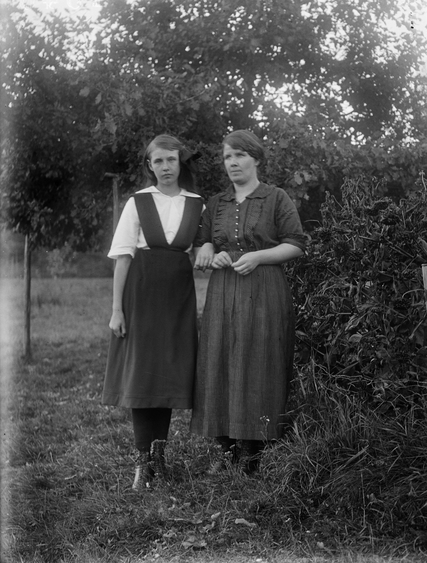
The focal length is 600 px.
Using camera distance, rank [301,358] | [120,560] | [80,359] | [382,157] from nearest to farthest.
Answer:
[120,560] < [301,358] < [382,157] < [80,359]

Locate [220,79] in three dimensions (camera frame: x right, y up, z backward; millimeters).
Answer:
(55, 1596, -4719)

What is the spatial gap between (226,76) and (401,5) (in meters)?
1.47

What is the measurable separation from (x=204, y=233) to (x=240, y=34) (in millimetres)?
1966

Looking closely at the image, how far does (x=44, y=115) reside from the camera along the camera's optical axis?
472cm

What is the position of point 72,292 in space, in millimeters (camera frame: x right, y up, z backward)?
(-1873, -147, -7965)

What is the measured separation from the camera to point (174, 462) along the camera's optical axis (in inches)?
144

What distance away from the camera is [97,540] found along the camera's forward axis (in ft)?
8.96

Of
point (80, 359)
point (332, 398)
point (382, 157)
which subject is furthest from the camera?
point (80, 359)

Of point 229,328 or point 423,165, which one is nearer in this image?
point 229,328

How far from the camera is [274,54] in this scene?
480 cm

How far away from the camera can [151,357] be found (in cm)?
333

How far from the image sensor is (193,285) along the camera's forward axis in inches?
136

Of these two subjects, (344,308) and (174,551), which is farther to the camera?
(344,308)

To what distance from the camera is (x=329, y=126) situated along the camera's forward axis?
4.57 meters

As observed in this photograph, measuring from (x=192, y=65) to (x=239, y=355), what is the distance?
2764mm

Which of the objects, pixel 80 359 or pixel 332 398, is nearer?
pixel 332 398

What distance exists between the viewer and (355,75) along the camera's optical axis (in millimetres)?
4758

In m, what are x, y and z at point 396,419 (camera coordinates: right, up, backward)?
(0.87, -0.66, -2.84)

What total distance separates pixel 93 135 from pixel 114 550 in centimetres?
304

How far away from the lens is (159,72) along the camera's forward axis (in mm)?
4664

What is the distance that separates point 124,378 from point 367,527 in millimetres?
1521

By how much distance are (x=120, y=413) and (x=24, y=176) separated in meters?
2.23
